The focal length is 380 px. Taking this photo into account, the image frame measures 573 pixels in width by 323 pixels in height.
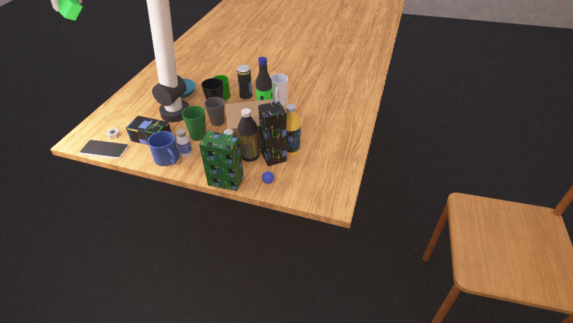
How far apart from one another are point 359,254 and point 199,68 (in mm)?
1172

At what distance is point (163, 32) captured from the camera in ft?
3.979

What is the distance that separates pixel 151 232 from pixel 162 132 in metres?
0.880

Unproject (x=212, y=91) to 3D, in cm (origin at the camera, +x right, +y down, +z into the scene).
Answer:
(-27.8, -26.1, 142.5)

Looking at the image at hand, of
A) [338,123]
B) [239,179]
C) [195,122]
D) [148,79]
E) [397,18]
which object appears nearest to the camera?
[239,179]

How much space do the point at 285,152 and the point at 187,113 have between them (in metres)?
0.385

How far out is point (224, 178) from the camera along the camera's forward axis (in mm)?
1163

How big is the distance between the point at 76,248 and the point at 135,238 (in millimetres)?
284

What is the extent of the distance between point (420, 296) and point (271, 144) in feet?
3.459

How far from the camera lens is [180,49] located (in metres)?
1.875

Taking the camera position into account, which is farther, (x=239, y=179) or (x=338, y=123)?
(x=338, y=123)

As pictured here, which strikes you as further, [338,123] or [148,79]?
[148,79]

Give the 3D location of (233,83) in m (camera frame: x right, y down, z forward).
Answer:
(-0.229, -0.338, 1.646)

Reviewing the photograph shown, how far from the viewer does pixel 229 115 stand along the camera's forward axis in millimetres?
1315

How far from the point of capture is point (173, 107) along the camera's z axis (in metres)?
1.428

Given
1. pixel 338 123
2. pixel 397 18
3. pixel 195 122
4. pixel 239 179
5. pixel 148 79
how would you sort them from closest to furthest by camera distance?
pixel 239 179 → pixel 195 122 → pixel 338 123 → pixel 148 79 → pixel 397 18

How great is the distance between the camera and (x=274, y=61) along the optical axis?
1787mm

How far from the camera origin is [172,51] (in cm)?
128.5

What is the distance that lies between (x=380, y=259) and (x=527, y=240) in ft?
2.159

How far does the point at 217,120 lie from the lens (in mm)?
1407

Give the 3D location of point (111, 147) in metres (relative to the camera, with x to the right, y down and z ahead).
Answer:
(-0.616, -0.051, 1.334)

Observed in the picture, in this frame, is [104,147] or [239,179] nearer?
[239,179]

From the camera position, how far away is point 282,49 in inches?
73.63
